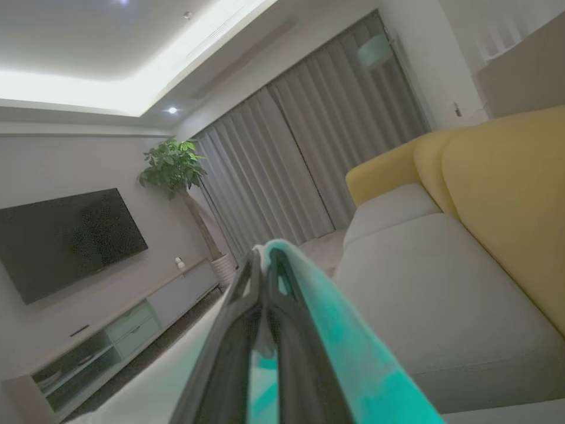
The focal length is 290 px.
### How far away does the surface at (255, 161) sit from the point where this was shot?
Approximately 403.9 centimetres.

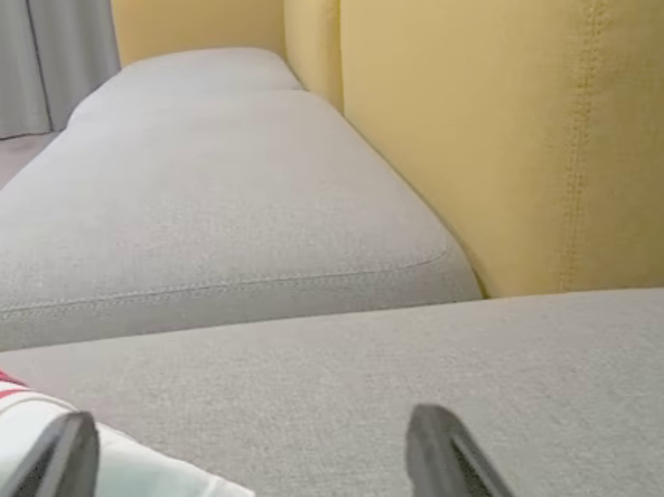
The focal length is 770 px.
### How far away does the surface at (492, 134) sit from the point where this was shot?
Approximately 74.0 centimetres.

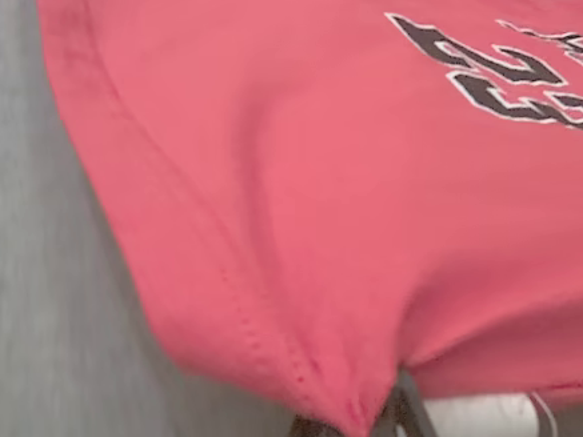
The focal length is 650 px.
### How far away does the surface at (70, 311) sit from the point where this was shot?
Approximately 14.6 centimetres.

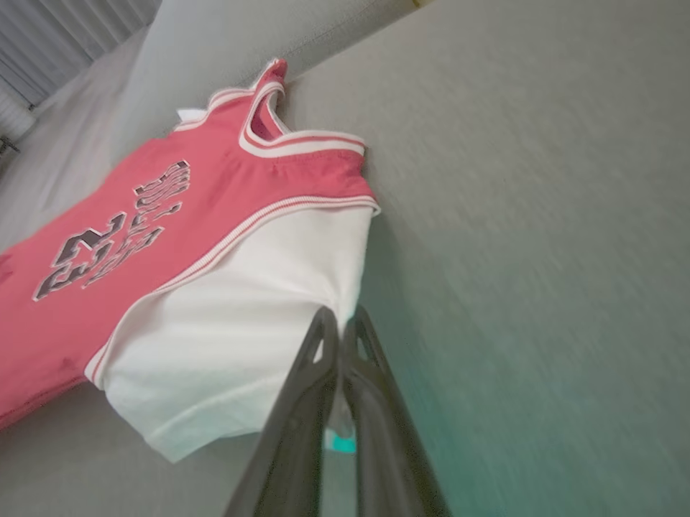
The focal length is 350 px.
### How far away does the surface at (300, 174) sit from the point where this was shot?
Approximately 21.6 centimetres.

